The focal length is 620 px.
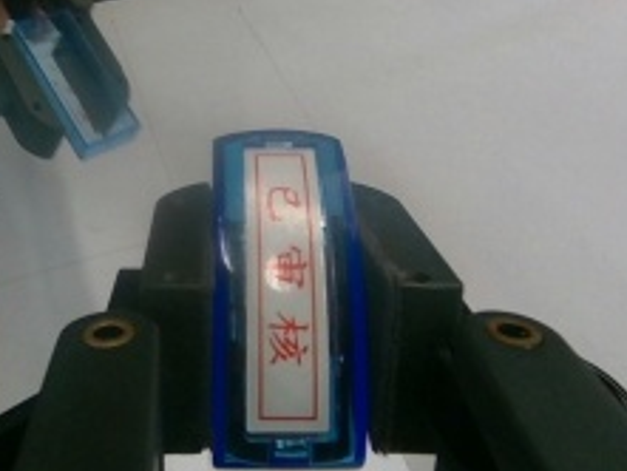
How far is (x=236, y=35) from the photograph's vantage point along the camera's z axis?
433 millimetres

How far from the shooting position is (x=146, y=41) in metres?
0.426

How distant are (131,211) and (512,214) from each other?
0.199m

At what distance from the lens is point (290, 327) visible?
8.0 cm

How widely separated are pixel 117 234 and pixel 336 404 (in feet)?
0.851

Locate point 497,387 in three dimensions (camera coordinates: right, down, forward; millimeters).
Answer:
(18, 15, 65)

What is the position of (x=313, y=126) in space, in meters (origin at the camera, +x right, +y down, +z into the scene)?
(-0.001, -0.066, 0.374)

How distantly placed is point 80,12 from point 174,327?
6.87 inches

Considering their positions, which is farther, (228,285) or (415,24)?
(415,24)

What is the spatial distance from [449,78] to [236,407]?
36.1 centimetres

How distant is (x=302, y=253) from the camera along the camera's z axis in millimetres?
83

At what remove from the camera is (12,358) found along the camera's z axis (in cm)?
26.9

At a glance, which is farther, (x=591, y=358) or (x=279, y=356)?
(x=591, y=358)

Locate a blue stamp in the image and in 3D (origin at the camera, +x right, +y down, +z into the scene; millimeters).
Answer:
(287,287), at (-4, 7, 82)

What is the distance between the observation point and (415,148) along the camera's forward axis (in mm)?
364

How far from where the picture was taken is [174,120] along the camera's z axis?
37.4 centimetres

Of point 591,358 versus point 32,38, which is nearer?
point 32,38

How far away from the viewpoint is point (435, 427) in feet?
0.263
